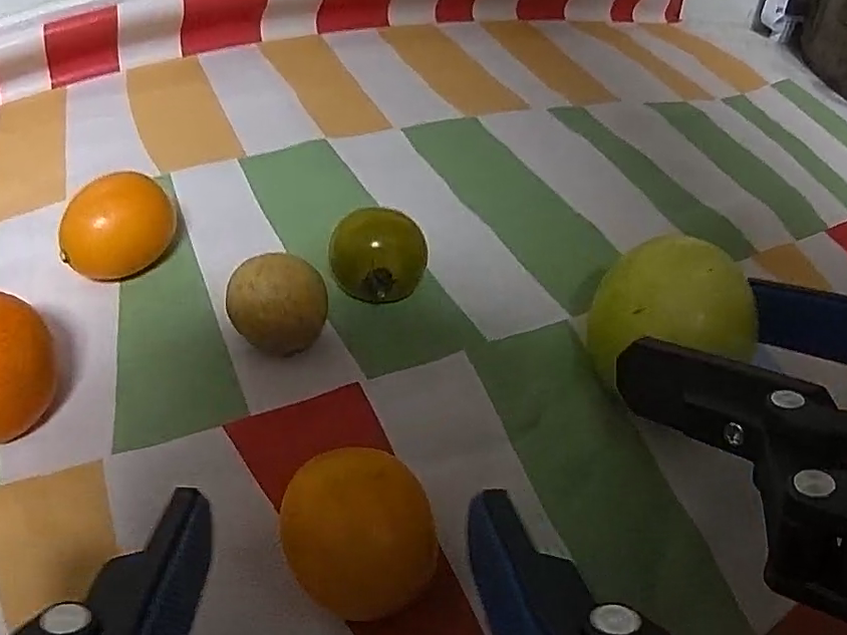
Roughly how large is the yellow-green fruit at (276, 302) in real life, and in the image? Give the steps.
Actual size ≈ 2.7 cm
Edges: (276, 253), (276, 355)
Size in the image = 355 - 253 = 102 px
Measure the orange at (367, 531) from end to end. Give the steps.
Actual size ≈ 3.0 cm
Edges: (284, 552), (432, 515)
Size in the image = √((432 - 284)² + (552 - 515)²) = 153 px
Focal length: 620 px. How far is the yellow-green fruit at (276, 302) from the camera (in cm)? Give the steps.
Depth = focal length × actual size / size in the image = 620 × 2.7 / 102 = 16.4 cm
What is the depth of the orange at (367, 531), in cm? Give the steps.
Depth = focal length × actual size / size in the image = 620 × 3.0 / 153 = 12.2 cm
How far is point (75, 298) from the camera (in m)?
0.183
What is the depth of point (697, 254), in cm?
14.0
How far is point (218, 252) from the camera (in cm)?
19.7
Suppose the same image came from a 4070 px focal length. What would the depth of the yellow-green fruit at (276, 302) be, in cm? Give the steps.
Depth = focal length × actual size / size in the image = 4070 × 2.7 / 102 = 107.7 cm
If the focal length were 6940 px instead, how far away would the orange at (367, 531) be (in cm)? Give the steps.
Depth = focal length × actual size / size in the image = 6940 × 3.0 / 153 = 136.1 cm
